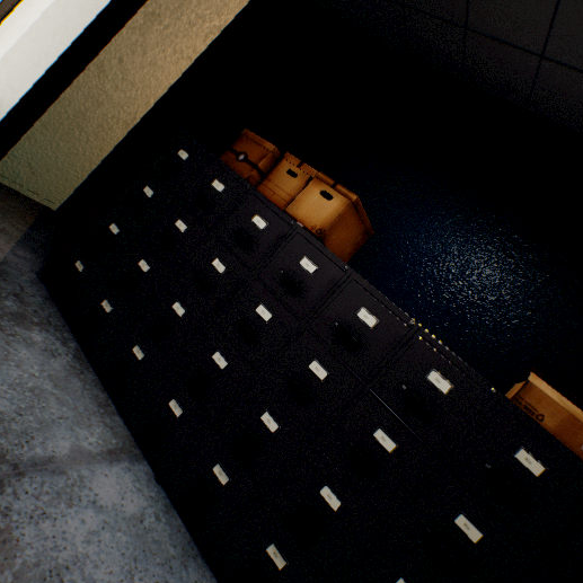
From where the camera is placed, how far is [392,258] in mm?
2322

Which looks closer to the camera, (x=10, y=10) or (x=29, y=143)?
(x=29, y=143)

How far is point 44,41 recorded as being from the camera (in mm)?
4916

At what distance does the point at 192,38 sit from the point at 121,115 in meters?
0.99

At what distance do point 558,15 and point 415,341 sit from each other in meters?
1.77

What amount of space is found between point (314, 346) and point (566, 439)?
3.35ft

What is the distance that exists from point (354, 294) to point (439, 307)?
2.58ft

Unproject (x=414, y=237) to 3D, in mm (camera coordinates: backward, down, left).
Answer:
(-2311, -352, -814)

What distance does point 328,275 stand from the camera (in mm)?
1703

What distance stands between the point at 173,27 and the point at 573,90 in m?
3.26

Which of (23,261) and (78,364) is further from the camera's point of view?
(23,261)

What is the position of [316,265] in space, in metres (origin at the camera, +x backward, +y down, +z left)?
(-1.74, -0.12, -0.13)

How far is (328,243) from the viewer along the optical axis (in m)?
1.91

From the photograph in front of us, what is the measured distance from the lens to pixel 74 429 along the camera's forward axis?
63.8 inches

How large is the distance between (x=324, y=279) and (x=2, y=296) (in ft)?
5.63

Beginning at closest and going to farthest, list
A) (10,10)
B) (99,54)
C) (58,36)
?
(99,54) → (58,36) → (10,10)

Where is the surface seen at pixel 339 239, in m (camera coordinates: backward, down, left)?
(-1.96, -0.28, -0.28)

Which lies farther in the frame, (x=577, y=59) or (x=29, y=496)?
(x=577, y=59)

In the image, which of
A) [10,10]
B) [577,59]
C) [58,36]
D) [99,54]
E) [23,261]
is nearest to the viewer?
[577,59]

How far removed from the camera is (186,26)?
11.3ft

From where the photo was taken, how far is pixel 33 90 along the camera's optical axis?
320 cm

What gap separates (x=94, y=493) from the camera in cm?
142

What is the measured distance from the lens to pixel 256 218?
1.96 meters
